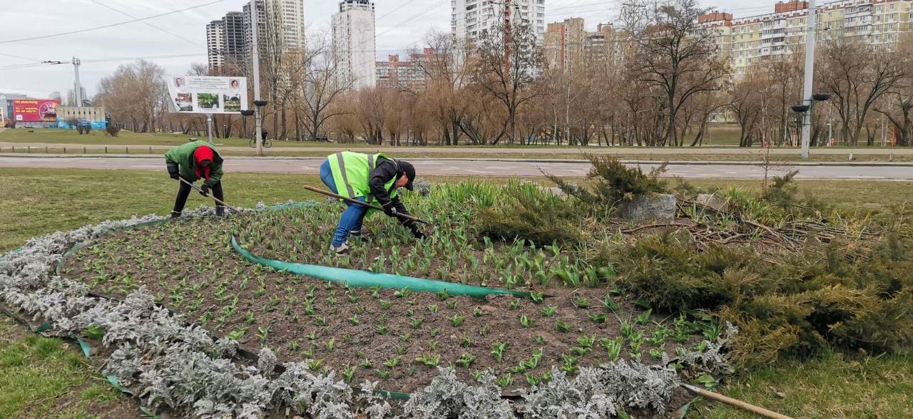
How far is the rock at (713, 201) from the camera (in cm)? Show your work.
Edge pixels: (695, 197), (728, 207)
Real size ~ 34.6 cm
Apparent size = sqrt((728 - 695)**2 + (207 - 197)**2) = 34 px
Focal length ~ 580 px
Distance = focal length * real size / apparent size = 580 * 34.6 / 34 = 590.2 cm
